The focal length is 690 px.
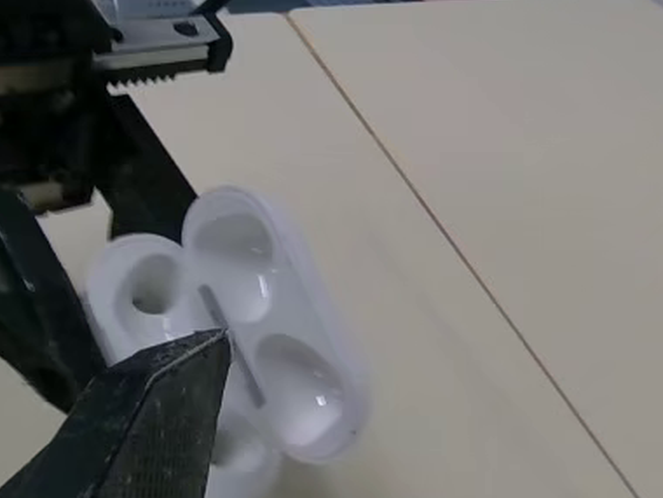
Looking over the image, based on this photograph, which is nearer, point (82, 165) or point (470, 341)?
point (82, 165)

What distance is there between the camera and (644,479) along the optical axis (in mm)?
260

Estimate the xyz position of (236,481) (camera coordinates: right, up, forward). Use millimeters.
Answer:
(-16, -39, 114)

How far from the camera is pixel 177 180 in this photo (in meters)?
0.163

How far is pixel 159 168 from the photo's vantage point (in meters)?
0.164

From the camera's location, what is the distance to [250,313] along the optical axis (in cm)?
12.2

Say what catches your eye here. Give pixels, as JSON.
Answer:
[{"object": "open case", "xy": [231, 327]}]

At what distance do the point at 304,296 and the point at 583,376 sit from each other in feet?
0.764

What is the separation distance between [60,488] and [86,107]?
11.3 centimetres

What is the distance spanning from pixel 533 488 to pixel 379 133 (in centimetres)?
27.7

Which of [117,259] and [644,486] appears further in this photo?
[644,486]

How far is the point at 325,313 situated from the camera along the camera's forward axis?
0.114 meters

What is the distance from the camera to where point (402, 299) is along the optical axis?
1.109 feet

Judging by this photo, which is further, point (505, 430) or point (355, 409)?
point (505, 430)

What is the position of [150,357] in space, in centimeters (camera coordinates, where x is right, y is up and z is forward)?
(-2.2, -1.4, 8.6)

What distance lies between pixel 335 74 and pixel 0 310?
446 millimetres

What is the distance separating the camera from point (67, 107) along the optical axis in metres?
0.156

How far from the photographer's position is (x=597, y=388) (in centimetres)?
29.9
